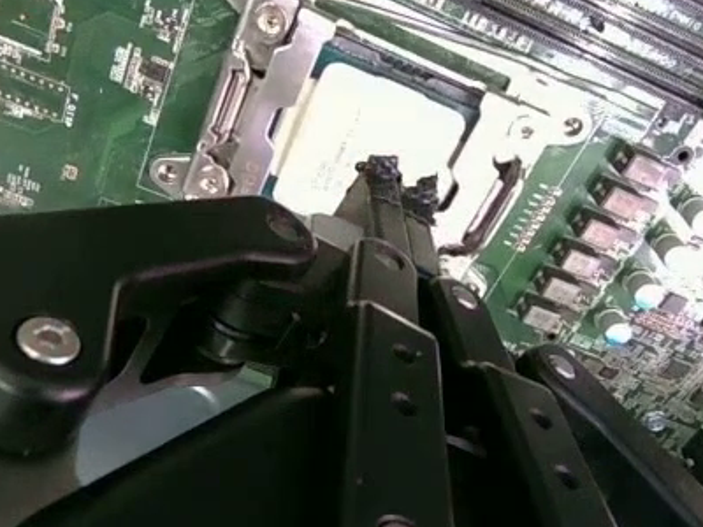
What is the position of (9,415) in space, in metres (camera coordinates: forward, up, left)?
(0.066, -0.015, 0.033)

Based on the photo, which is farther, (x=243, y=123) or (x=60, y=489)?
(x=243, y=123)

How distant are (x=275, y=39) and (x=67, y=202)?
7.9 cm

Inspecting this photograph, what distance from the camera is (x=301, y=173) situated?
0.599 feet

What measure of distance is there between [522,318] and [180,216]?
134 mm

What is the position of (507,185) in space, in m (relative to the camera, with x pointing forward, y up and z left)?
(0.188, 0.021, -0.042)

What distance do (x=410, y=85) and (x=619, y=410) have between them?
94 millimetres

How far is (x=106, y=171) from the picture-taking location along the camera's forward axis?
0.19m

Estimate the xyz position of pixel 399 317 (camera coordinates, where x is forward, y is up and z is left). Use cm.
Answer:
(10.4, -0.8, -0.7)

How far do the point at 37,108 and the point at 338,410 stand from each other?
142 millimetres

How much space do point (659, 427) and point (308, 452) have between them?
7.61 inches

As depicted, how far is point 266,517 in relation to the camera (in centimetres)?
6.9

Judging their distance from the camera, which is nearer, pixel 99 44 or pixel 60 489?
pixel 60 489

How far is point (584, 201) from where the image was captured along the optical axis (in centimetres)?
19.5

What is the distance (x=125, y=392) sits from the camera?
94mm

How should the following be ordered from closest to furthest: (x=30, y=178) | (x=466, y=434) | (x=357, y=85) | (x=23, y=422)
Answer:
(x=23, y=422) < (x=466, y=434) < (x=357, y=85) < (x=30, y=178)

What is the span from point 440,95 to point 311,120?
0.107 feet

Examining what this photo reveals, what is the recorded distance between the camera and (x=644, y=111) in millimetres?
181

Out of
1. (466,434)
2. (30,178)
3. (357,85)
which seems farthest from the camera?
(30,178)

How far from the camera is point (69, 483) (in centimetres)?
7.0

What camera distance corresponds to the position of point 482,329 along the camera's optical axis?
11.8cm

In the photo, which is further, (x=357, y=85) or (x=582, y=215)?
(x=582, y=215)

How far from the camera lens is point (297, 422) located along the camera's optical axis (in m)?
0.08
